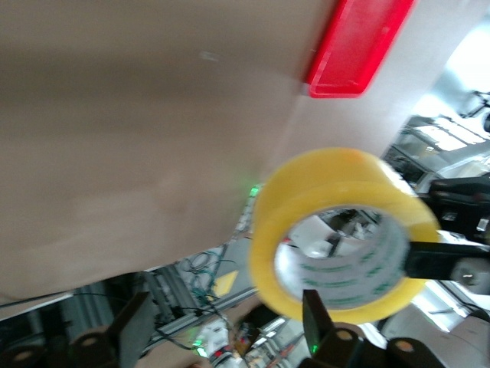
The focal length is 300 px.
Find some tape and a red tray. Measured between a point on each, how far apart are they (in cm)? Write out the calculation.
Tape: pixel (361, 285), depth ≈ 27.6 cm
Red tray: pixel (363, 28), depth ≈ 72.7 cm
Difference across the image ≈ 51.5 cm
Depth difference = 72.7 - 27.6 = 45.1 cm
Straight-line distance = √(difference across the image² + depth difference²) = √(51.5² + 45.1²) = 68.5 cm
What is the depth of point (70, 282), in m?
0.714
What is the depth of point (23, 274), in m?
0.613
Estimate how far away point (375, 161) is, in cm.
23.3
